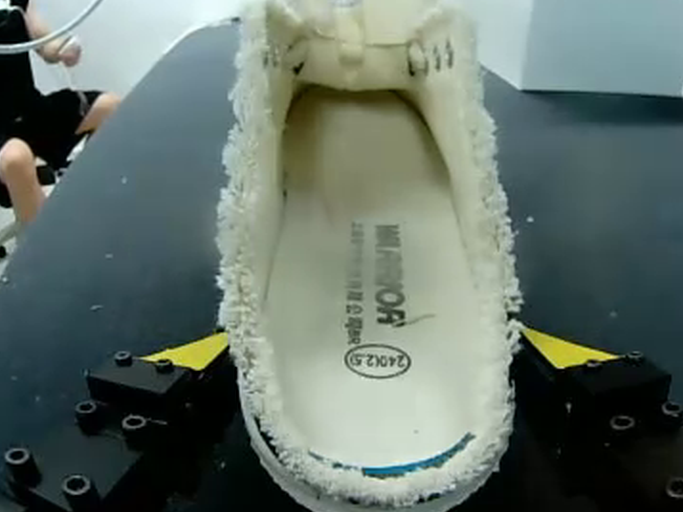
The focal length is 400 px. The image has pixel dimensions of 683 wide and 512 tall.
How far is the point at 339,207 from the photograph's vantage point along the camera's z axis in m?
0.144

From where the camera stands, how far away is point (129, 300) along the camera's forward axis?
0.154m

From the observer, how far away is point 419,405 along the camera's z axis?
0.096 meters

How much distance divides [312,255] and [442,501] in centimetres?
8.5

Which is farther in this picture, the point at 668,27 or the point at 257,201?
the point at 668,27

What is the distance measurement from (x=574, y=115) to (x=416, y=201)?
0.250 metres

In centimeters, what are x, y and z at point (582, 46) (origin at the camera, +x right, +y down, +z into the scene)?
(23.6, -20.0, 30.5)

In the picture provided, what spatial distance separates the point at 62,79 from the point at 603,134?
6.121ft

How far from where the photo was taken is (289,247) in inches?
5.28

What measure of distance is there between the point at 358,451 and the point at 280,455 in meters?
0.018

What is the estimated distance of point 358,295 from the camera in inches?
4.85

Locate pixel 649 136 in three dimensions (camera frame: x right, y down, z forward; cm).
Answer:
(26.7, -9.5, 26.5)

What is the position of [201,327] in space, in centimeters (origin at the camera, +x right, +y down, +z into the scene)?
(-5.3, 2.8, 14.6)

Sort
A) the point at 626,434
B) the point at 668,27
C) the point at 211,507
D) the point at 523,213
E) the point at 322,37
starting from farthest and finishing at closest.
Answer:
the point at 668,27
the point at 523,213
the point at 322,37
the point at 211,507
the point at 626,434

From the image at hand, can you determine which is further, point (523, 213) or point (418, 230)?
point (523, 213)

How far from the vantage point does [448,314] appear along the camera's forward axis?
0.377 ft

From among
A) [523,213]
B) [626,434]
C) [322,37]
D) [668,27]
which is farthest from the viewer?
[668,27]

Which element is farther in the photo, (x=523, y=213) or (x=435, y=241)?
(x=523, y=213)

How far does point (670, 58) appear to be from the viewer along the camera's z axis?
32.1 centimetres

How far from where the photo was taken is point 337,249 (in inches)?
5.27

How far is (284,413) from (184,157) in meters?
0.201

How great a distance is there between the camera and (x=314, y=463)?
8.0cm

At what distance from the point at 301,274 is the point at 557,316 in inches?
4.00
